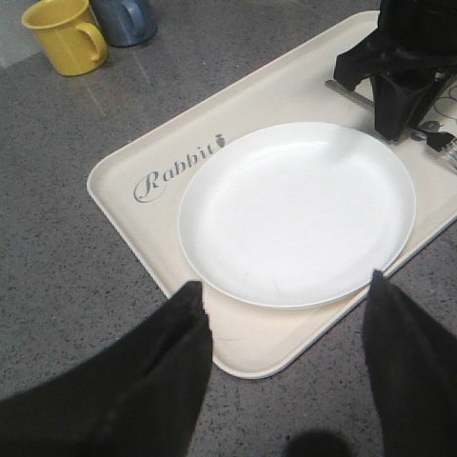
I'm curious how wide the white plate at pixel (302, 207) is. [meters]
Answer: The width of the white plate at pixel (302, 207) is 0.18 meters.
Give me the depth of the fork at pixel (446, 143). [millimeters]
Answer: The fork at pixel (446, 143) appears at a camera distance of 383 millimeters.
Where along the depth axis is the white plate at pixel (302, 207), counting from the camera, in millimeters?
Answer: Seen from the camera, the white plate at pixel (302, 207) lies at a depth of 378 millimeters.
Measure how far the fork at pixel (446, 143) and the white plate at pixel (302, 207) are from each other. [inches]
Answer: The white plate at pixel (302, 207) lies at a distance from the fork at pixel (446, 143) of about 5 inches.
